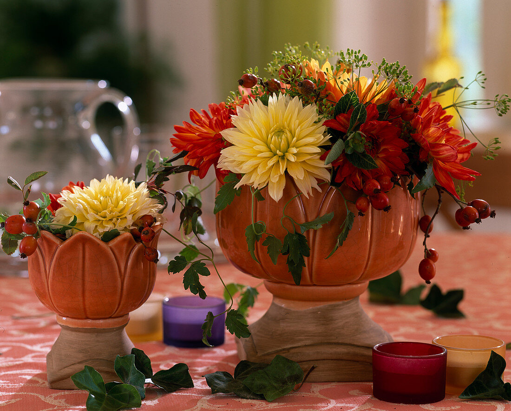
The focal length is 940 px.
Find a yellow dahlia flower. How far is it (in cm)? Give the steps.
Position in the image: (276, 145)
Edges: (222, 135), (322, 152)
Apparent span = √((322 - 222)² + (152 - 135)²) = 101 px
Physical span ≈ 8.0 cm
Depth = focal length · physical span / apparent span = 940 · 8.0 / 101 = 74.5 cm
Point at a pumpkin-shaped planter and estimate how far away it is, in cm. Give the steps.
Position in the image: (324, 280)
Edges: (311, 379), (331, 188)
Apparent span = √((331 - 311)² + (379 - 188)²) = 192 px
Physical span ≈ 16.3 cm
Depth = focal length · physical span / apparent span = 940 · 16.3 / 192 = 79.8 cm
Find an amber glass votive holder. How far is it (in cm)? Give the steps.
Position in the image: (467, 358)
Edges: (445, 393), (488, 336)
Apparent span = √((488 - 445)² + (393 - 336)²) = 71 px
Physical span ≈ 5.7 cm
Depth = focal length · physical span / apparent span = 940 · 5.7 / 71 = 75.5 cm
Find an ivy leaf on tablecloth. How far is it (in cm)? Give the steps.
Position in the image: (257, 379)
Edges: (207, 384), (302, 375)
Apparent span = √((302 - 207)² + (384 - 375)²) = 95 px
Physical span ≈ 7.6 cm
Depth = focal length · physical span / apparent span = 940 · 7.6 / 95 = 75.2 cm
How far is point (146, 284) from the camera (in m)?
0.786
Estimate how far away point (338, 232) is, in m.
0.766
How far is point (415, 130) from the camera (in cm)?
74.9
